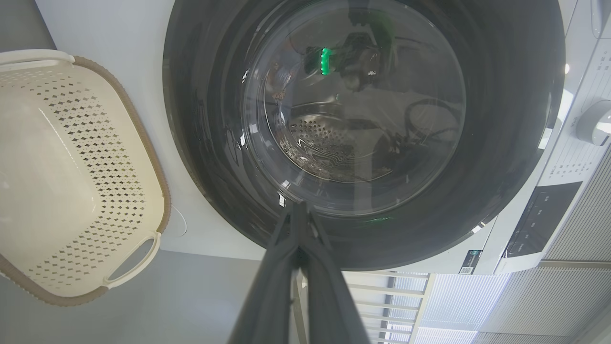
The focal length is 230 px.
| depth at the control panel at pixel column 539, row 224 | 34 cm |
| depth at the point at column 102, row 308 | 41 cm |
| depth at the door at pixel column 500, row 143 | 27 cm |
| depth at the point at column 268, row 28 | 27 cm |
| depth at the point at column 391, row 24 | 26 cm |
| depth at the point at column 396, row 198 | 34 cm |
